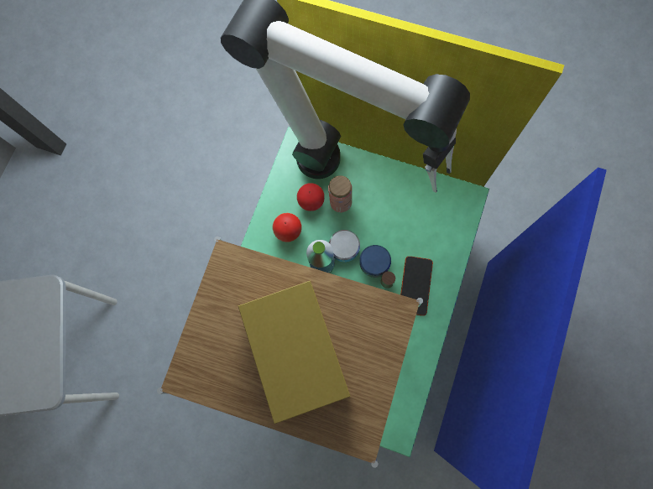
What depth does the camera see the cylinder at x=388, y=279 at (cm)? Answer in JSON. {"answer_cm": 143}
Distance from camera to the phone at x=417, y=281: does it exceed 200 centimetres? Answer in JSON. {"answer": false}
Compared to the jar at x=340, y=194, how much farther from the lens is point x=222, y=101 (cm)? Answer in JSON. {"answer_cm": 107}
